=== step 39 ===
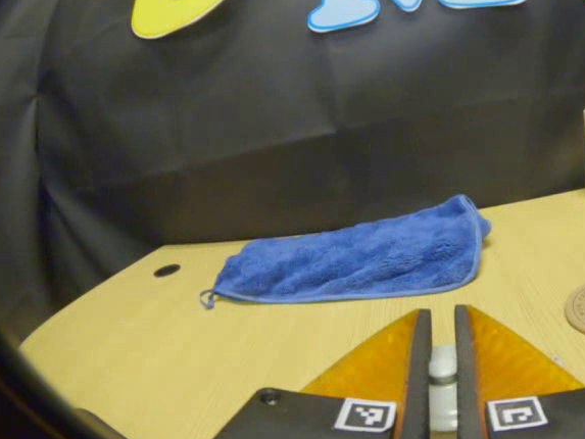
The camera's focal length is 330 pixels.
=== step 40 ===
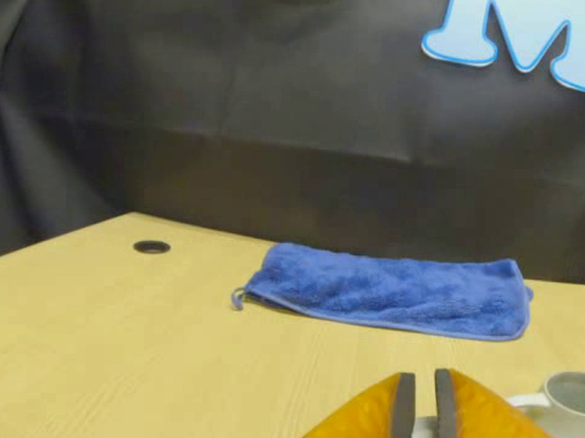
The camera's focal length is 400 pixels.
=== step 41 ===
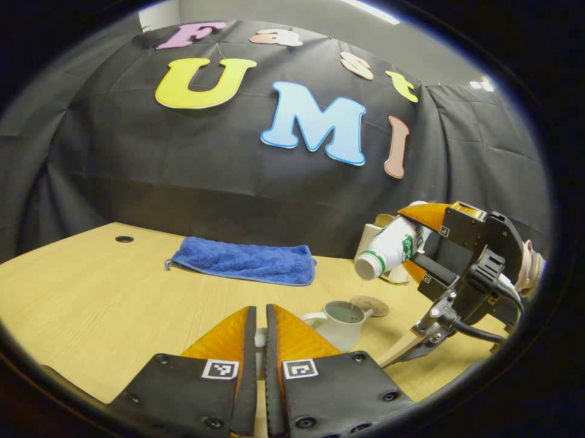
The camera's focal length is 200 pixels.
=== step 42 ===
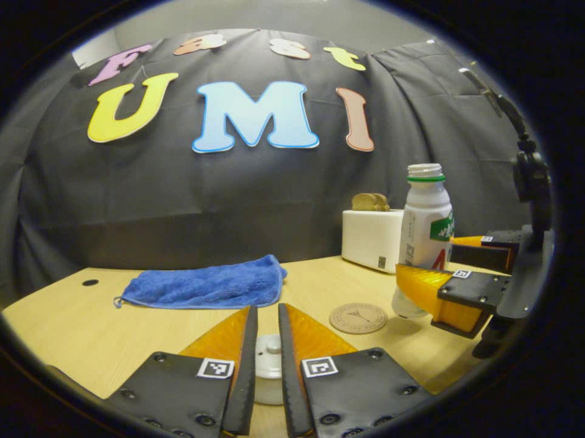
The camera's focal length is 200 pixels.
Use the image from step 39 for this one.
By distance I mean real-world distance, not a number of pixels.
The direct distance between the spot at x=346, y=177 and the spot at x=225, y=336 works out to 0.364 metres.
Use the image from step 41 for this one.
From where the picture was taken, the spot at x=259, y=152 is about 0.608 metres away.
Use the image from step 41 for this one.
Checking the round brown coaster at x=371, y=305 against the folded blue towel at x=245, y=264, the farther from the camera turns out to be the folded blue towel.
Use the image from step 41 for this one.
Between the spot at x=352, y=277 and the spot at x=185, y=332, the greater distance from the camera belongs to the spot at x=352, y=277.
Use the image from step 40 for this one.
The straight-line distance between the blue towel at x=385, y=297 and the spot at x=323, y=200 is 0.262 metres.
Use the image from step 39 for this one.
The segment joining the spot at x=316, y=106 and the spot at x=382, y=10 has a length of 0.222 metres.
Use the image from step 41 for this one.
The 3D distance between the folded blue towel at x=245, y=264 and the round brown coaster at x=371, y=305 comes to 0.307 metres.
